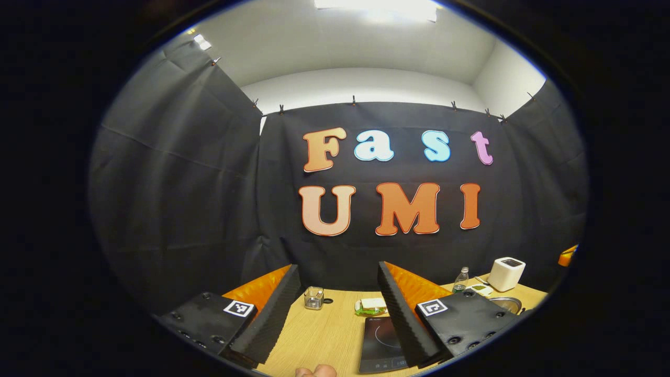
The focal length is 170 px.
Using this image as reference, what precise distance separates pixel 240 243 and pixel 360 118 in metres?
1.076

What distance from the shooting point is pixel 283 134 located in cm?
105.8

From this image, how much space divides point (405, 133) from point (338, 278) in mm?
1025

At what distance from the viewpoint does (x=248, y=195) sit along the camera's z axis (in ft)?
2.777

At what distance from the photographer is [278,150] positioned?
1.018m

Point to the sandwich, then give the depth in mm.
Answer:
[370, 306], 509 mm

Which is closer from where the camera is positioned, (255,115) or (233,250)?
(233,250)

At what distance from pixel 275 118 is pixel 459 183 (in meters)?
1.316

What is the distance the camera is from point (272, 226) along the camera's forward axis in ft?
2.989

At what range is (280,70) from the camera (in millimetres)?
1843

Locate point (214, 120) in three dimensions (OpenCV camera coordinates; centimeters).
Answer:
(-54.8, -36.7, 55.2)

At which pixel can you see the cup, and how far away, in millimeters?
[313, 298], 560 millimeters

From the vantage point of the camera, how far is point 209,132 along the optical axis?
534 mm

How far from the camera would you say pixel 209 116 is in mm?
513

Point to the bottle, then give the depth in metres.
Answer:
(460, 279), 0.418 metres

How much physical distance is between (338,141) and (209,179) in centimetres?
74.5

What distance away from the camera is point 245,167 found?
838 mm

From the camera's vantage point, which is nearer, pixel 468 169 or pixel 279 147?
pixel 468 169

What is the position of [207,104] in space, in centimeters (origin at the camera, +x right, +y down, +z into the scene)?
(-56.0, -43.1, 48.0)

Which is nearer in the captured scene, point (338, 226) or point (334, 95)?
point (338, 226)
